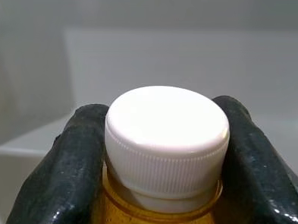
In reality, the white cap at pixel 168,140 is 0.027 m wide.
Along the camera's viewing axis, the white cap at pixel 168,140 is 0.063 m out.
